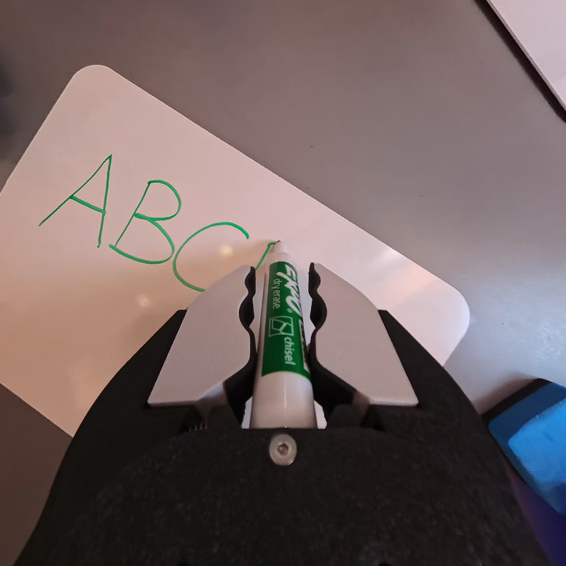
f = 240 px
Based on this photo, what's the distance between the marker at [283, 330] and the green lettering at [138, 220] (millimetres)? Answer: Around 146 mm, point to point.
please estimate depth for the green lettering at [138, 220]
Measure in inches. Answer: The depth is 6.6 in.
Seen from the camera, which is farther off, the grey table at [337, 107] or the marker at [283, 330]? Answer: That's the grey table.
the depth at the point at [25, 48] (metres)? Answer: Depth: 0.175 m.
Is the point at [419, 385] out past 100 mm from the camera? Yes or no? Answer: No.
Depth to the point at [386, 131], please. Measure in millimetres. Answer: Its depth is about 158 mm.
